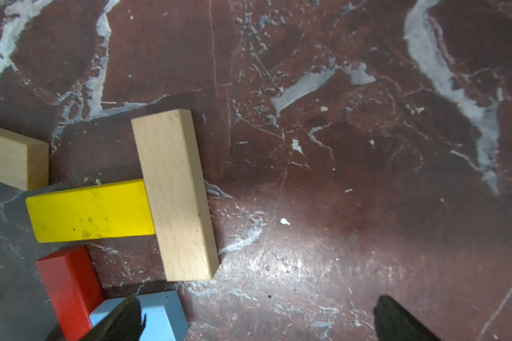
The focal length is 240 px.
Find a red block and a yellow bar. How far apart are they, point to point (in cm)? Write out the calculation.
Red block: pixel (66, 267), depth ~ 15.7 cm
Yellow bar: pixel (108, 210), depth ~ 14.2 cm
Difference across the image ~ 5.3 cm
Depth difference = 15.7 - 14.2 = 1.5 cm
Total distance = sqrt(difference across the image**2 + depth difference**2) = sqrt(5.3**2 + 1.5**2) = 5.5 cm
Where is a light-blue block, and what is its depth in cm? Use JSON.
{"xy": [167, 326], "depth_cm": 14.7}
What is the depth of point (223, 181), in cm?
13.9
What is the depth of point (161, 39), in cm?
13.2
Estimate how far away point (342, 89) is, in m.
0.12
